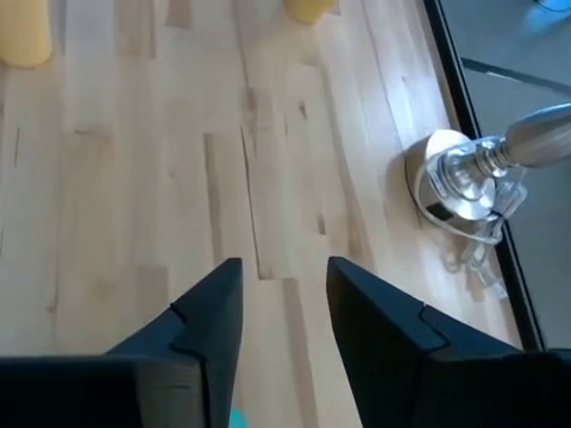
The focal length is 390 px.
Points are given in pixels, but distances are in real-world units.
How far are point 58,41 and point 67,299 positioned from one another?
0.245 m

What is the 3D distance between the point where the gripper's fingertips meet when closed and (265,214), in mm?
294

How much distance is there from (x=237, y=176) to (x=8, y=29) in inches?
9.04

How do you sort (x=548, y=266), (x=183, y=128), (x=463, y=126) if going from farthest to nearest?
(x=548, y=266)
(x=463, y=126)
(x=183, y=128)

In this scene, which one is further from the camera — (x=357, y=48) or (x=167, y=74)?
(x=357, y=48)

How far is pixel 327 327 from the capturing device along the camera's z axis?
15.65 inches

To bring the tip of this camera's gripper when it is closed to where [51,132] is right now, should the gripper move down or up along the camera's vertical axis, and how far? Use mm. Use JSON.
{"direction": "up", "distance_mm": 90}

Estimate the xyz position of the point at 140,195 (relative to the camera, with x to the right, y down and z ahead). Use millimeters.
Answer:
(-133, -17, 348)

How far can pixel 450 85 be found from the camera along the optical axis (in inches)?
24.32

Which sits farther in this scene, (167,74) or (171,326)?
(167,74)

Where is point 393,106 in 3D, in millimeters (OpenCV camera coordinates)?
(147, -148, 544)

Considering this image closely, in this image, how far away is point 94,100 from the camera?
352 millimetres

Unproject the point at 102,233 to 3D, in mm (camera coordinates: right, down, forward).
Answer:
(-158, 17, 323)

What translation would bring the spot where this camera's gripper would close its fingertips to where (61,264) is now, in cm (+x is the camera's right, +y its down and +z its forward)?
(-18.4, 2.3, 19.2)

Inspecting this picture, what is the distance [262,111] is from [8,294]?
0.991 feet

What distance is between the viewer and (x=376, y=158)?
0.500 metres

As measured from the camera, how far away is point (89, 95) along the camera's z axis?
352 mm

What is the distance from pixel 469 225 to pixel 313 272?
224mm

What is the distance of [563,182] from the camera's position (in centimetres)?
229.7

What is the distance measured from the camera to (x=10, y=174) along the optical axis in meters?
0.302

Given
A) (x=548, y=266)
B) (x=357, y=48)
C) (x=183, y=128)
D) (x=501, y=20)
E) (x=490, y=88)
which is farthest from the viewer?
(x=501, y=20)

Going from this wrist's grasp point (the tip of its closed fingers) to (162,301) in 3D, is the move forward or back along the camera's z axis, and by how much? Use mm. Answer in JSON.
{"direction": "forward", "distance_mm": 221}

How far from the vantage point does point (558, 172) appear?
7.558 ft

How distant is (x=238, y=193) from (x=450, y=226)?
0.899 feet

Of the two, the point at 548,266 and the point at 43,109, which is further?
the point at 548,266

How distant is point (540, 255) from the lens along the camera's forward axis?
2000 mm

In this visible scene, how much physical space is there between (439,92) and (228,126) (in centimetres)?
36.1
